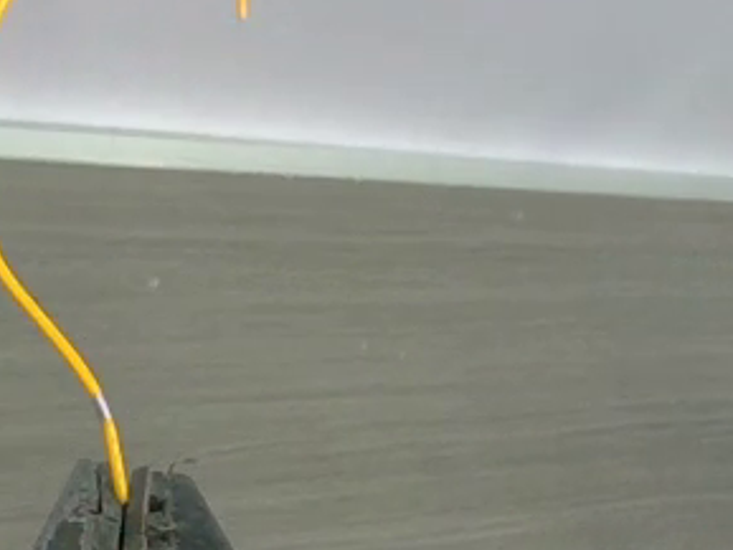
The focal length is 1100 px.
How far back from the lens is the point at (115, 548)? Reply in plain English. The depth of the point at (115, 548) is 4.2 inches.
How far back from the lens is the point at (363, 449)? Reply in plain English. The depth of the point at (363, 449) is 20.3 inches.
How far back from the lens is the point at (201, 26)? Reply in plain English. The depth of the point at (201, 26) is 21.2 inches.
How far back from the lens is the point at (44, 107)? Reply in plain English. The depth of the point at (44, 107) is 21.3 inches.
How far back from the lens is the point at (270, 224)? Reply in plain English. The depth of the point at (270, 224) is 22.6 inches.
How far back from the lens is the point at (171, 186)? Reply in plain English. The depth of the point at (171, 186) is 22.0 inches.
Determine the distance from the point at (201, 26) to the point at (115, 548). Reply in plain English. The direct distance between the point at (201, 26) and the point at (115, 548) works out to 18.0 inches.
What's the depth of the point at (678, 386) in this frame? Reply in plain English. The point at (678, 386) has a depth from the camera of 25.4 inches.
